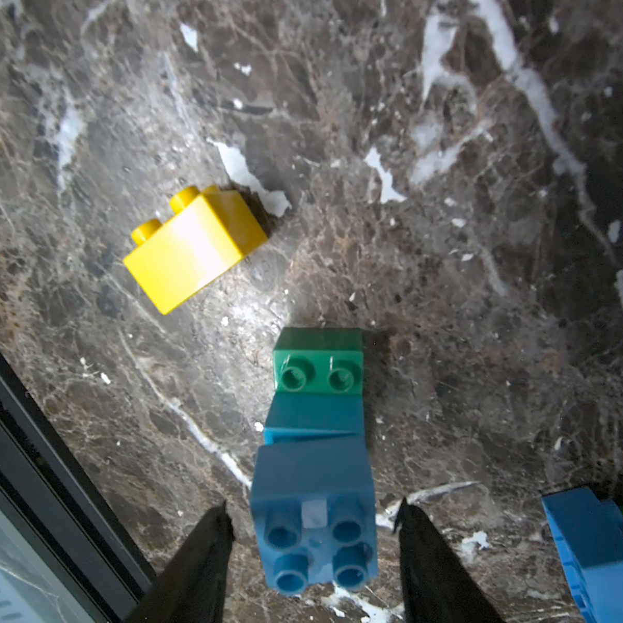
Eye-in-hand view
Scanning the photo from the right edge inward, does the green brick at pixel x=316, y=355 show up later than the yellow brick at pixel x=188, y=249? No.
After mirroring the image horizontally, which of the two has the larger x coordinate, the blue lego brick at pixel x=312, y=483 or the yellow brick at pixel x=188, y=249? The yellow brick.
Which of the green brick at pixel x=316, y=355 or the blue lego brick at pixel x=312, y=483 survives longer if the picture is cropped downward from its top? The blue lego brick.
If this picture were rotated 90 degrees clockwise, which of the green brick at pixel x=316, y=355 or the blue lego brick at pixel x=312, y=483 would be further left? The blue lego brick.
